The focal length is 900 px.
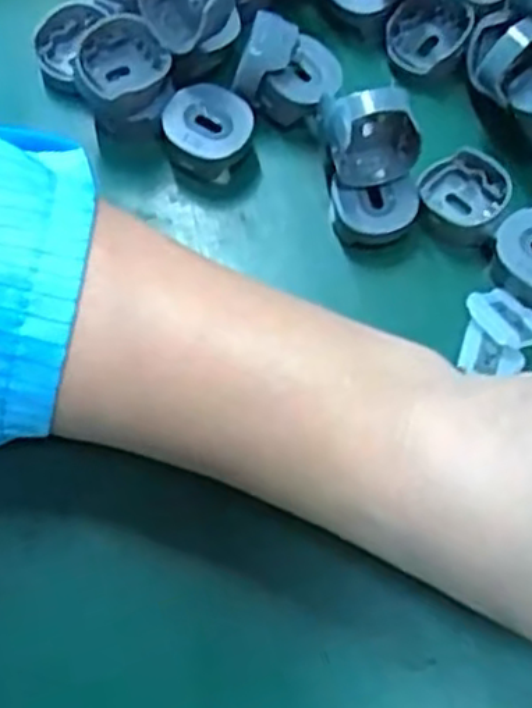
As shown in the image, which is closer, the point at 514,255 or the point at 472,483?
the point at 472,483

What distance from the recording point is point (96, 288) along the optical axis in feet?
0.691

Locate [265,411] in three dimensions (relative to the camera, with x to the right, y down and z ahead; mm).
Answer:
(0, 13, 198)

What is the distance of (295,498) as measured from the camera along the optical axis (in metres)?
0.205

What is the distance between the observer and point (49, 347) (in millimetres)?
208

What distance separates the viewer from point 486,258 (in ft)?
0.908

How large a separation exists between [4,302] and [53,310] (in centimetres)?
1.1

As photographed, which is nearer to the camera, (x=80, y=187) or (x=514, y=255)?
(x=80, y=187)

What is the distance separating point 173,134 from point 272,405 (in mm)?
116

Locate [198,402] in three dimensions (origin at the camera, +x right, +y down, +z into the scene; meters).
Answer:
(-0.015, 0.011, 0.201)

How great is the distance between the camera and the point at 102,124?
0.968ft

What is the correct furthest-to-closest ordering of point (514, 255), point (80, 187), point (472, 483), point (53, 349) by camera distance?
point (514, 255) > point (80, 187) > point (53, 349) > point (472, 483)

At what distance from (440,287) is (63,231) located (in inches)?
4.85

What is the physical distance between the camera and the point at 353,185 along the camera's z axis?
0.885ft

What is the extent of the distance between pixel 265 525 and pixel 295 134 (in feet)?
0.426

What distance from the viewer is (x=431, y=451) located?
193 millimetres

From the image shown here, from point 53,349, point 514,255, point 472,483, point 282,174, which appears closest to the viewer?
point 472,483

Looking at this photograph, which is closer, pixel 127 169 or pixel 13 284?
pixel 13 284

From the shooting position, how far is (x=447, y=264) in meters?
0.281

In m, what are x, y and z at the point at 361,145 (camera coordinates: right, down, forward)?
(0.029, -0.063, 0.270)

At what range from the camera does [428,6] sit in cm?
29.8

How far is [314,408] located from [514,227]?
0.344 feet
